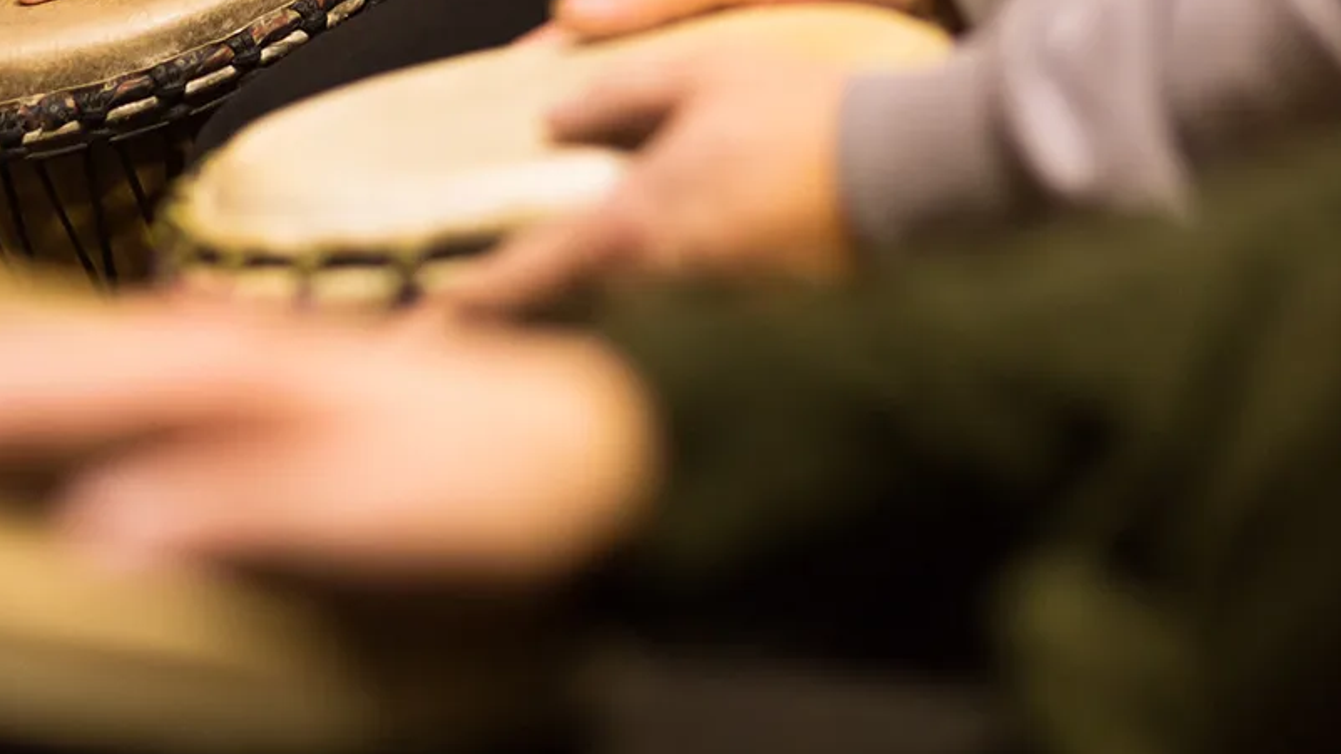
[INFO] which nearer pixel [905, 582] vs the djembe drum at [452, 157]: pixel [905, 582]
[INFO] which nearer pixel [1273, 37] vs pixel [1291, 226]: pixel [1291, 226]
[INFO] measured depth of pixel [487, 519]: 574 mm
[INFO] Distance (the djembe drum at [452, 157], pixel [1291, 226]): 320 mm
[INFO] measured distance pixel [1273, 37] to pixel [905, 582]: 199 mm
